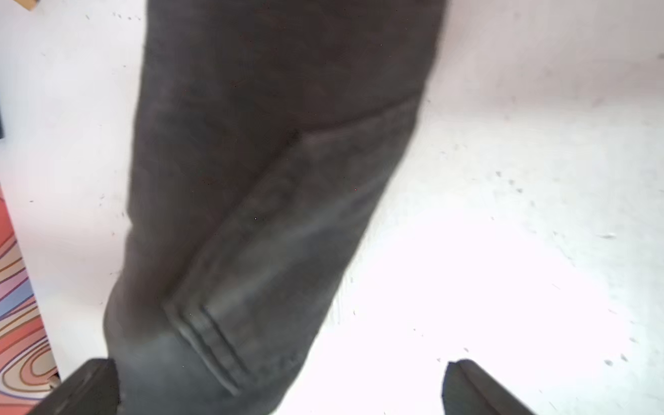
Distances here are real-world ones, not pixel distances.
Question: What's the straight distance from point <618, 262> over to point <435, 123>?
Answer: 97 mm

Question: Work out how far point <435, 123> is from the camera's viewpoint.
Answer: 180 mm

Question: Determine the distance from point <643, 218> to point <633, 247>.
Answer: 13 mm

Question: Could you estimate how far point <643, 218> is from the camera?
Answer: 158 mm

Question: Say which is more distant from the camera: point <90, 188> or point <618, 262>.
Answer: point <90, 188>

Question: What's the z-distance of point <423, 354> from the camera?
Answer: 222 mm

